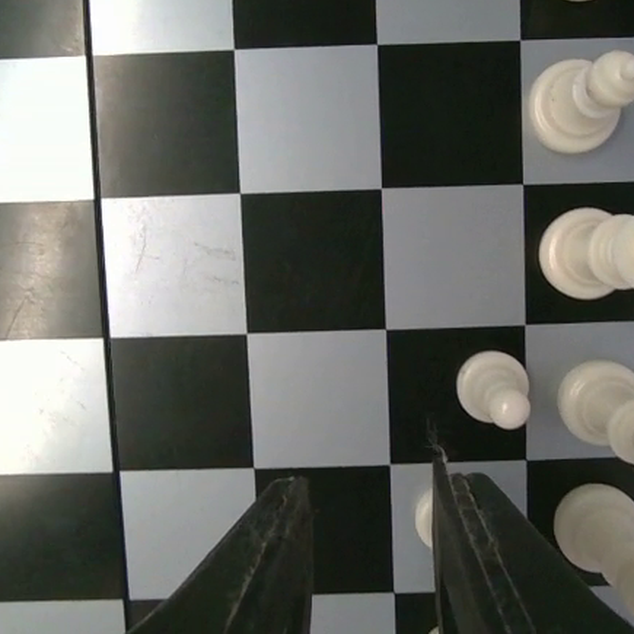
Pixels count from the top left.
The breadth of the white pawn at (x=493, y=388) is about 1.6 cm.
